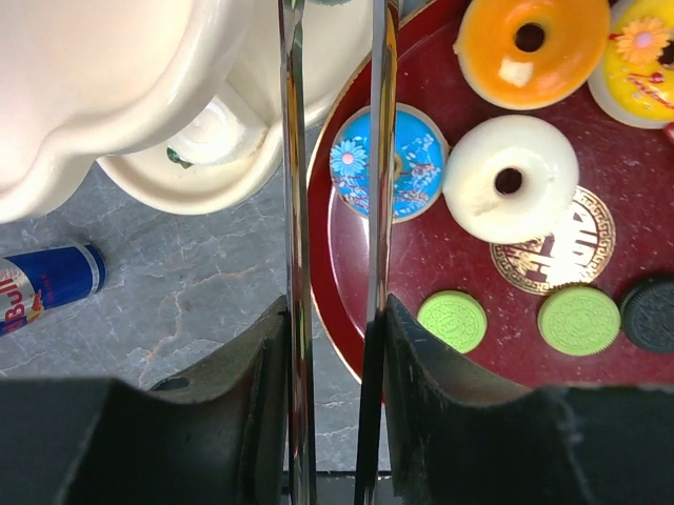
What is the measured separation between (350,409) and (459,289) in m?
0.131

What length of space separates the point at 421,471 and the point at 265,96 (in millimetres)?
245

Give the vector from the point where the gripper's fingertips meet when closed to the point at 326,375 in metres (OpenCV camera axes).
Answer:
(-0.011, 0.074, 0.169)

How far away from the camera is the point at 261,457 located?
8.4 centimetres

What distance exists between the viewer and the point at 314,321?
0.306 metres

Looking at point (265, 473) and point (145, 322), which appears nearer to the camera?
point (265, 473)

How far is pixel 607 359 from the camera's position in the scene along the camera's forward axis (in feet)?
0.851

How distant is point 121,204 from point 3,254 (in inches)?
5.64

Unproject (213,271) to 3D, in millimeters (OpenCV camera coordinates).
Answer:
(-100, 14, 318)

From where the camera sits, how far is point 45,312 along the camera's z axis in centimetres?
29.4

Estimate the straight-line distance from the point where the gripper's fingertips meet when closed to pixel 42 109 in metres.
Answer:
0.133

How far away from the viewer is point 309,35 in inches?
9.83

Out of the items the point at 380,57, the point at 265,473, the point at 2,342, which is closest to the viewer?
the point at 265,473

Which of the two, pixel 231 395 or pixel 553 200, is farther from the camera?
pixel 553 200

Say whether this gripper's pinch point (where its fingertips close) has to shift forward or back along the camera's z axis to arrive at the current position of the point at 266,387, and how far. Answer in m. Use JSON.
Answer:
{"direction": "back", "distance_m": 0.059}

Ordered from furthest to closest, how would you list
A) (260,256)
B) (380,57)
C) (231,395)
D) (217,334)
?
(217,334)
(260,256)
(380,57)
(231,395)

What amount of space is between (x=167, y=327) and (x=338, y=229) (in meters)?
0.175

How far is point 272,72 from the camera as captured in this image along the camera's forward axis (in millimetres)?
262

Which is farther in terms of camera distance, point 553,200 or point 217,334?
point 217,334

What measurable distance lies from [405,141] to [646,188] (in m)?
0.138

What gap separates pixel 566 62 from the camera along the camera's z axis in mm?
197

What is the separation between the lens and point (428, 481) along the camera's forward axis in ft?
0.243

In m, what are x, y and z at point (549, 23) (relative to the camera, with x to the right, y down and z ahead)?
(0.099, -0.110, 0.195)

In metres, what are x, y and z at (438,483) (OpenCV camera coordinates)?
(0.016, 0.039, 0.069)

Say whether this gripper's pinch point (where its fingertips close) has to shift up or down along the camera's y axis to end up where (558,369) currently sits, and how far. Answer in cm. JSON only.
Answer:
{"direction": "down", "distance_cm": 5.7}

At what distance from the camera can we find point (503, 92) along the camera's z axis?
0.206 meters

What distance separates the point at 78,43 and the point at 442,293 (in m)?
0.225
